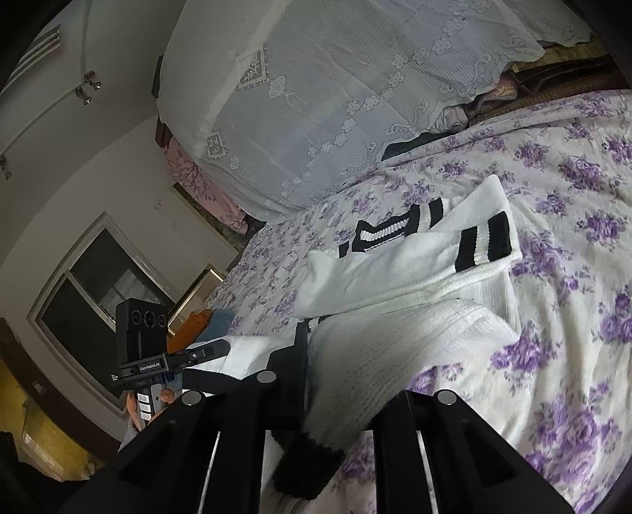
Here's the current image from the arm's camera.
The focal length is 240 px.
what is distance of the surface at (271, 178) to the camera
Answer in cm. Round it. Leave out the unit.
97

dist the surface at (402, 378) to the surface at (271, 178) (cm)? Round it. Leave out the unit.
101

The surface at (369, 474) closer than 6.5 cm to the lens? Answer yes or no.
No.

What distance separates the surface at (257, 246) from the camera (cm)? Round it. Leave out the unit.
117

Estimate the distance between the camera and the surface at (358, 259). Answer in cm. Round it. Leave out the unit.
39

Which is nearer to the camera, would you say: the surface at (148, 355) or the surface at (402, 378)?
surface at (402, 378)

